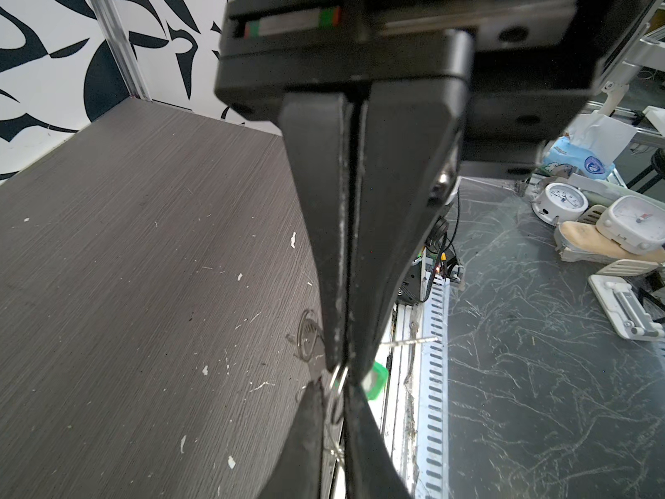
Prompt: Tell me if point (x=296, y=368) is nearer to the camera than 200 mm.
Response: no

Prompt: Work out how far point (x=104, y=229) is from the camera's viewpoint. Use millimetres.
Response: The distance between the lens and point (x=104, y=229) is 486 mm.

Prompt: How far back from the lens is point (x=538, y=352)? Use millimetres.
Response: The distance between the camera and point (x=538, y=352) comes out to 428 mm.

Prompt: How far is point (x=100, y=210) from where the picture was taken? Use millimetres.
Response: The range from the camera to point (x=100, y=210) is 508 mm.

